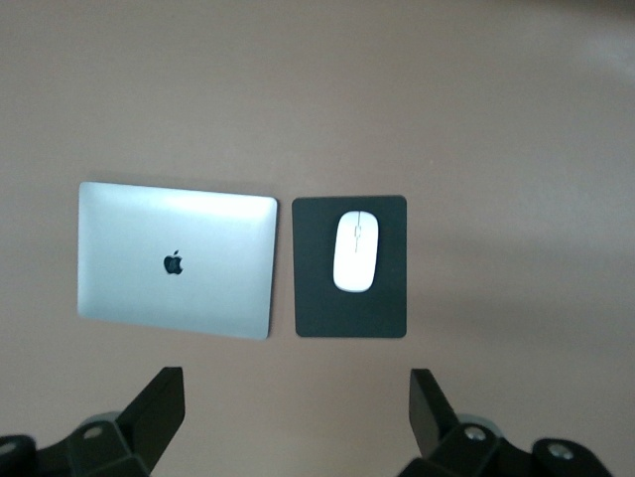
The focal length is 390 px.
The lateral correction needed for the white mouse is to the right.
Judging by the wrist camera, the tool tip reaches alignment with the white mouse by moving up.
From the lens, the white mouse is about 21 inches away.
